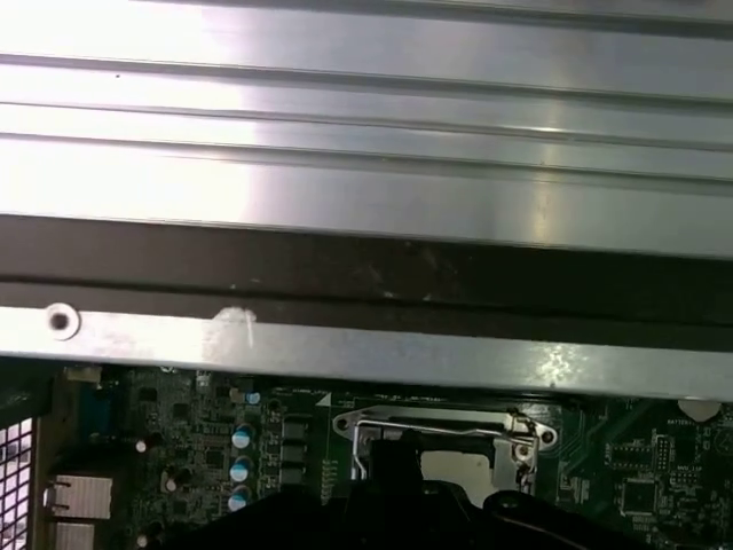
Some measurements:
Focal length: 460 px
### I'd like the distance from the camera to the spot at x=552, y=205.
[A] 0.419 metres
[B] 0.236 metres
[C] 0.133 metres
B

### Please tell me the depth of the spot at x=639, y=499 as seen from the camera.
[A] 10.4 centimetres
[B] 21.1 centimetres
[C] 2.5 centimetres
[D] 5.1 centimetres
B

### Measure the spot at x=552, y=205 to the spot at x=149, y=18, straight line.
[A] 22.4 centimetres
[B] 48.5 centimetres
A

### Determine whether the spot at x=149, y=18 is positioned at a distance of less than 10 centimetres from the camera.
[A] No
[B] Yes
A

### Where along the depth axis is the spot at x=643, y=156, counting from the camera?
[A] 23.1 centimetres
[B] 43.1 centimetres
A

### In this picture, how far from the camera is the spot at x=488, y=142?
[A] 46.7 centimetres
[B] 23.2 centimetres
B

